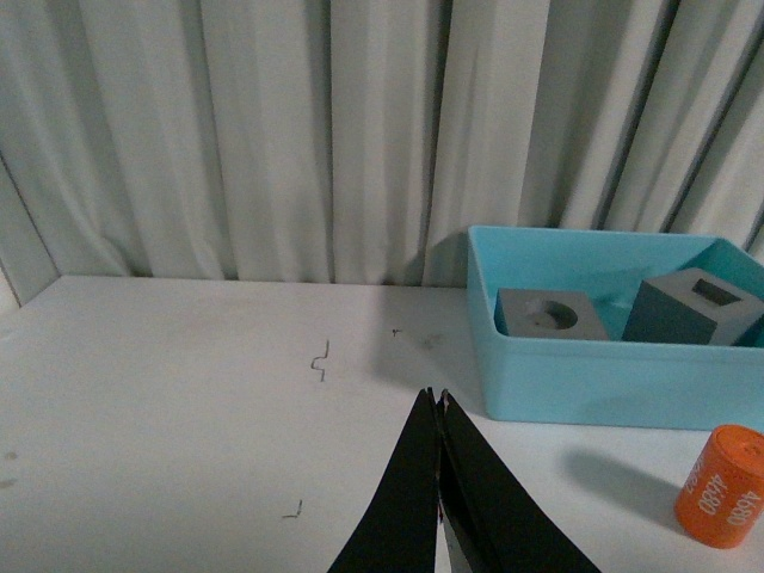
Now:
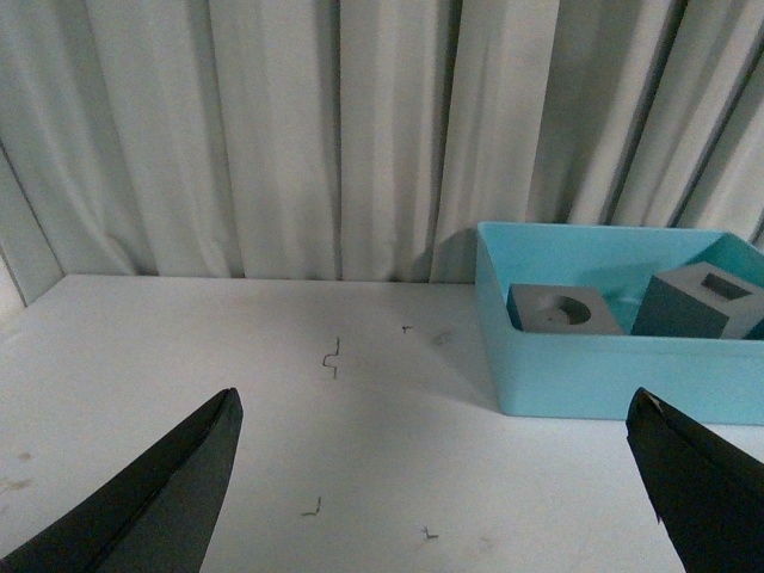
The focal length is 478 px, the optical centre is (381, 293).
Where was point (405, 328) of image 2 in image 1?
[395, 332]
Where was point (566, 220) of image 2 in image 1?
[558, 224]
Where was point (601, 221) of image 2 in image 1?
[593, 225]
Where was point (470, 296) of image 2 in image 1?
[462, 300]
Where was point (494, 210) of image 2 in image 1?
[486, 214]
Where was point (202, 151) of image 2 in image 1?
[195, 153]
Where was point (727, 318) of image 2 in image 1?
[716, 324]
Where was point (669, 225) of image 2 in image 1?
[661, 230]
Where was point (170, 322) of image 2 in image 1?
[161, 324]
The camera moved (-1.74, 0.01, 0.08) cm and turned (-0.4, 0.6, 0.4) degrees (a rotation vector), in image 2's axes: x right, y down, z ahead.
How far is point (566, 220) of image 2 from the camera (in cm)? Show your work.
In image 1: (558, 224)
Lens distortion: small
Corrected for the turn = (558, 224) rotated by (0.4, -0.6, -0.4) degrees = (552, 220)
Disparity in x = 552 - 566 = -14 px
Pixels from centre = 552 - 381 = 171 px
Depth = (focal length × move right - pixels from centre × move ahead) / disparity = (478 × (-1.74) - 171 × 0.08) / (-14) = (-831.72 - 13.68) / (-14) = -845.4 / (-14) = 60.4 cm
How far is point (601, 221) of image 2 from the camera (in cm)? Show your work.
In image 1: (593, 225)
Lens distortion: small
Corrected for the turn = (593, 225) rotated by (0.4, -0.6, -0.4) degrees = (587, 220)
Disparity in x = 587 - 601 = -14 px
Pixels from centre = 587 - 381 = 206 px
Depth = (focal length × move right - pixels from centre × move ahead) / disparity = (478 × (-1.74) - 206 × 0.08) / (-14) = (-831.72 - 16.48) / (-14) = -848.2 / (-14) = 60.6 cm
